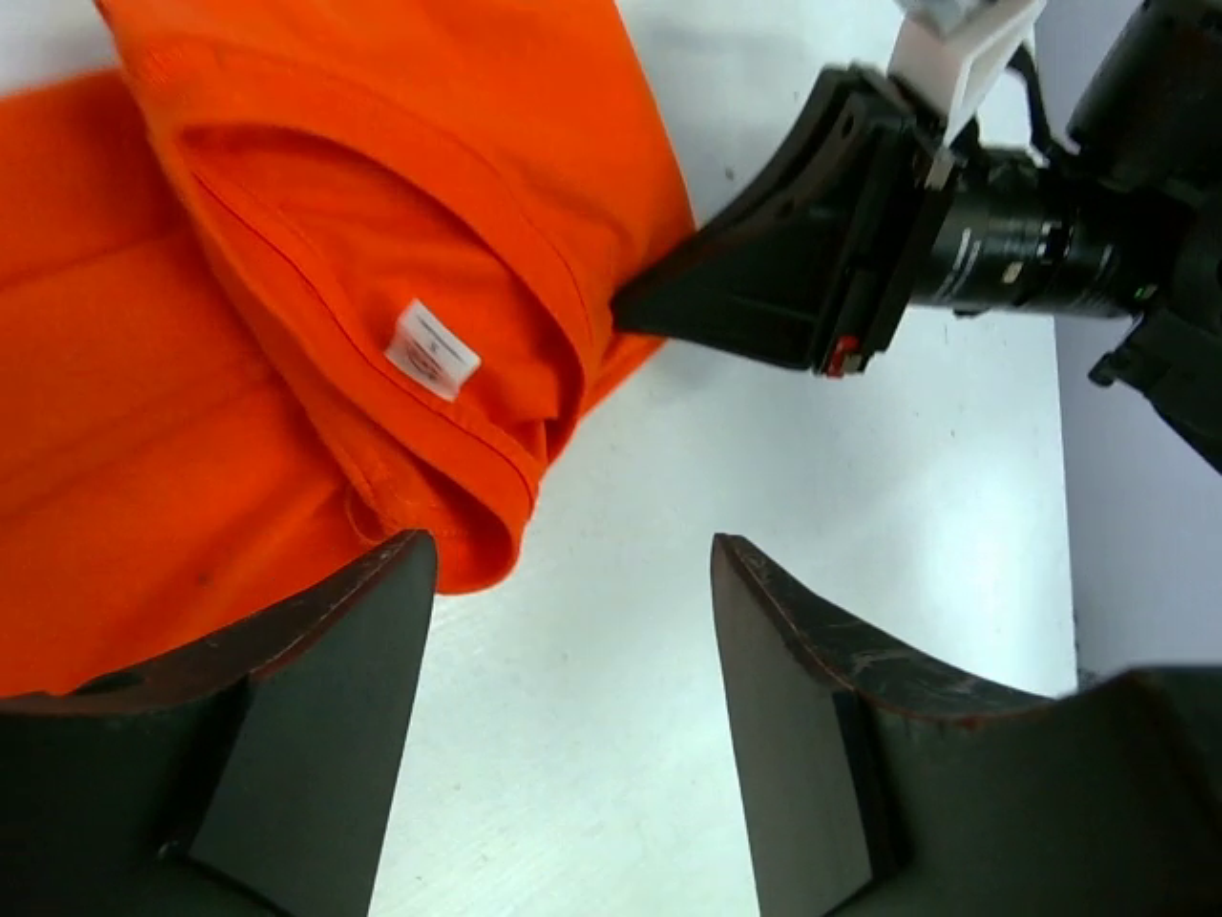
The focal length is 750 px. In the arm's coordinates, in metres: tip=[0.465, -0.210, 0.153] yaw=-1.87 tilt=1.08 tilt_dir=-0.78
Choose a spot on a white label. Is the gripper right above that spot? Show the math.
White label: at (430, 348)
Going straight down, the gripper lands at: (350, 522)
Offset right in the image: about 0.012 m
Offset up in the image: about 0.052 m
Image right, in the arm's axes = (cos(yaw), sin(yaw)) = (cos(-1.87), sin(-1.87)) = (-0.295, -0.956)
Image up, in the arm's axes = (-sin(yaw), cos(yaw)) = (0.956, -0.295)
Move = offset right * image right + offset up * image up = 0.012 * (-0.295, -0.956) + 0.052 * (0.956, -0.295) = (0.046, -0.027) m
Goal = tip + move = (0.465, -0.210) + (0.046, -0.027) = (0.511, -0.237) m
Distance to move = sqrt(0.046^2 + (-0.027)^2) = 0.053 m
Lined up (within 0.02 m)? 0.053 >= 0.02, so no
